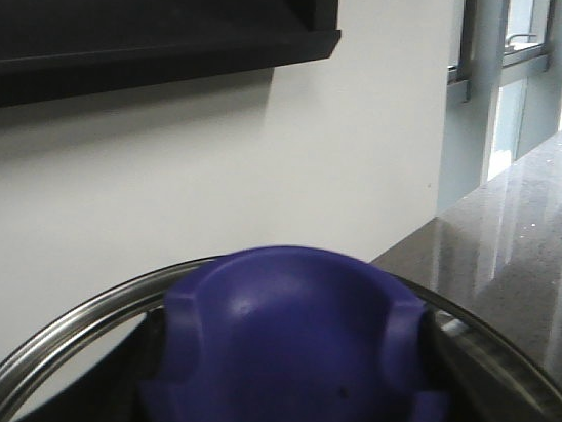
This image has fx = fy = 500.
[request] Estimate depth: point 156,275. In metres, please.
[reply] 0.207m
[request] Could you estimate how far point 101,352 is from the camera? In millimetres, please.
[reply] 89mm
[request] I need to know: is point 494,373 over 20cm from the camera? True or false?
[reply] false
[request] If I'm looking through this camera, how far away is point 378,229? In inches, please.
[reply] 27.2in
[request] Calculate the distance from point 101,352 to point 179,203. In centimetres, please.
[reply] 33.4cm
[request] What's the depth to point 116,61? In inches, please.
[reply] 10.8in
